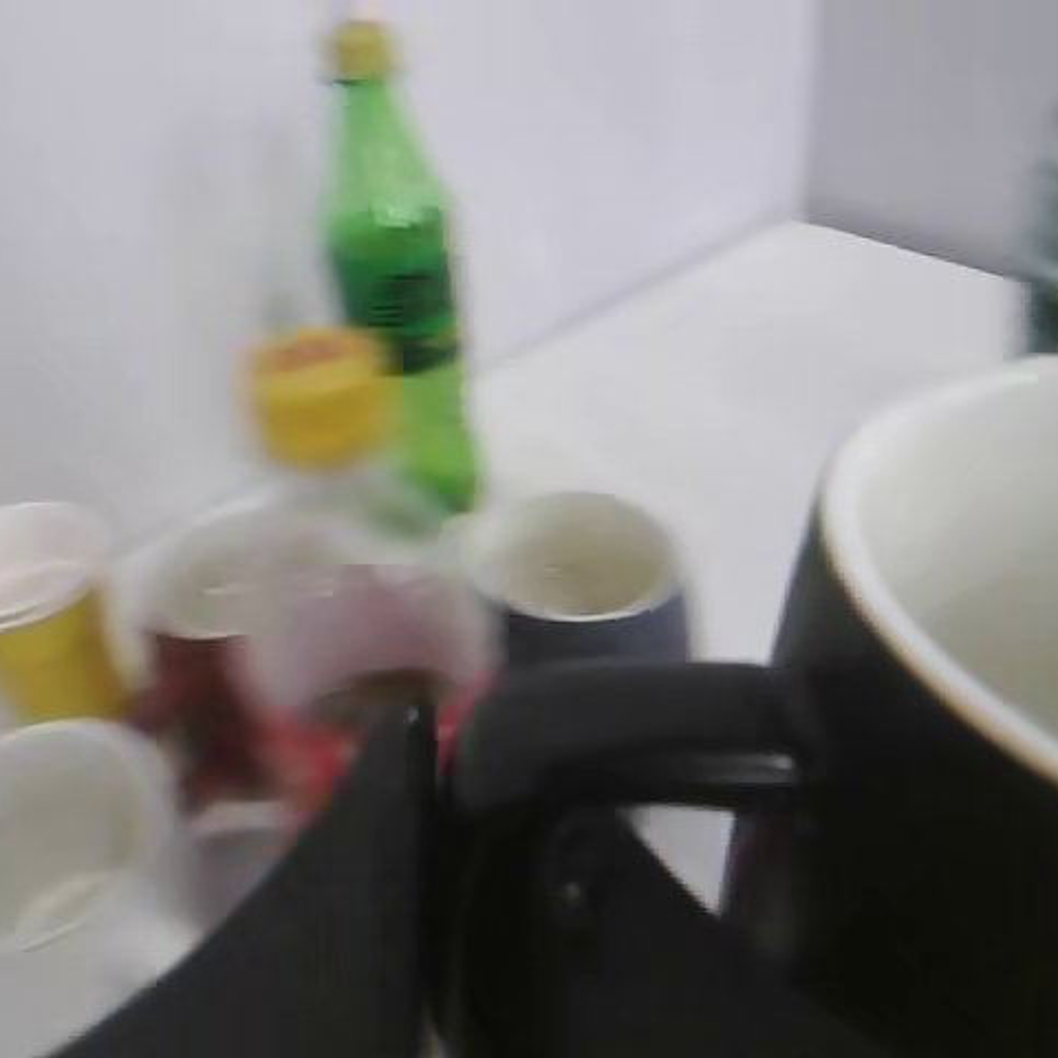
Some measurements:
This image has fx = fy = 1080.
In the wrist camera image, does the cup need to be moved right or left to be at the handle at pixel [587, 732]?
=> right
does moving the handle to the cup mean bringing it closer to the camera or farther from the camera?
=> farther
